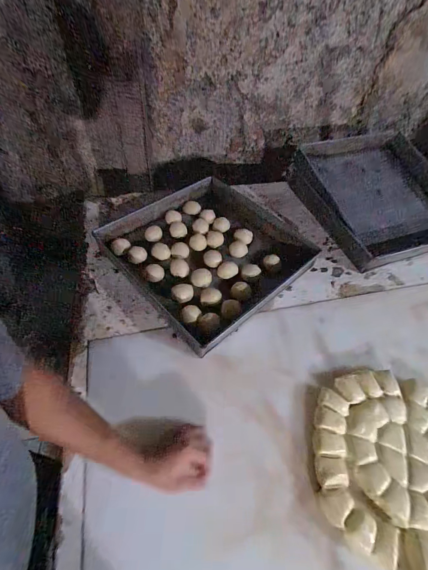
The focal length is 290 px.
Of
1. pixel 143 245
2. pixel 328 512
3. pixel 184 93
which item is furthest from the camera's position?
pixel 184 93

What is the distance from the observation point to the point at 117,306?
641mm

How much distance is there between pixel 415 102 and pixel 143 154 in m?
1.015

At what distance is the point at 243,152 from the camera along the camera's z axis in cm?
123.0

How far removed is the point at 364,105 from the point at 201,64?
595 mm

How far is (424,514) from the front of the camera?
42.9cm

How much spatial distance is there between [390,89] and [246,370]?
3.438ft

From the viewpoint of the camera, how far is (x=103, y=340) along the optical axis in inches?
22.90

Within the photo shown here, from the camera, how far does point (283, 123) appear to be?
3.703ft

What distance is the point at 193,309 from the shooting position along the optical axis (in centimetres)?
61.2

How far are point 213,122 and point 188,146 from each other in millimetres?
134

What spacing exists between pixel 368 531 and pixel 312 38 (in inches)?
47.15

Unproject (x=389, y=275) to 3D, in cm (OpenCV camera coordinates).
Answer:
(45.1, -2.6, 73.5)

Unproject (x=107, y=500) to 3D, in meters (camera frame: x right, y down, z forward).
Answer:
(-0.163, 0.331, 0.439)

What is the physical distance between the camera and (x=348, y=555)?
0.401m

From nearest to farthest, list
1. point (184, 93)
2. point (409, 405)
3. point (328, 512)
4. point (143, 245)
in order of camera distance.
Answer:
point (328, 512), point (409, 405), point (143, 245), point (184, 93)

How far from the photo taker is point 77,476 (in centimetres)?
44.2

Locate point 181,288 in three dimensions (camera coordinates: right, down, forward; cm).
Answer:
(-7.6, 0.8, 66.6)

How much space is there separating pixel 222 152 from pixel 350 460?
1132 mm

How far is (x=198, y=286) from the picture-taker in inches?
26.85

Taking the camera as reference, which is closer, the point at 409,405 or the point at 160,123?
the point at 409,405

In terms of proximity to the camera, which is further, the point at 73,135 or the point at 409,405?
the point at 73,135

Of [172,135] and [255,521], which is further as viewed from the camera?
[172,135]
